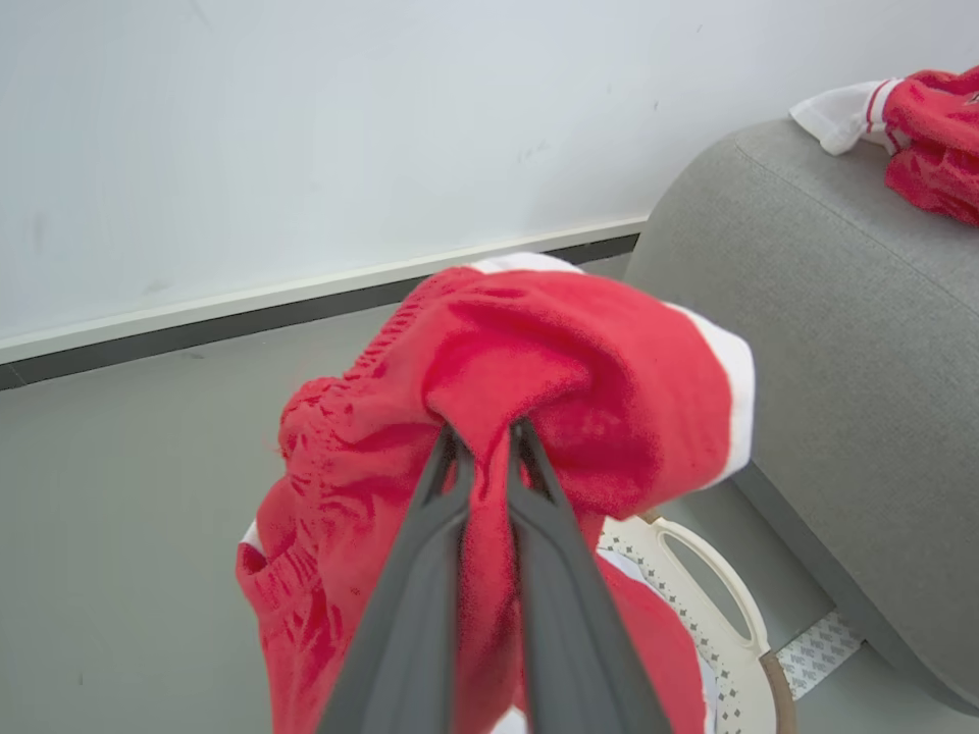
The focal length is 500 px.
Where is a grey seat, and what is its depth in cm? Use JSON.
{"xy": [934, 480], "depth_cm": 35.7}
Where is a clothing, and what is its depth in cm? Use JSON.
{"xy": [517, 339], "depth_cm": 9.8}
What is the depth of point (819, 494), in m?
0.45
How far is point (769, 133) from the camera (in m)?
0.47
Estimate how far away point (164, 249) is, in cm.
55.9
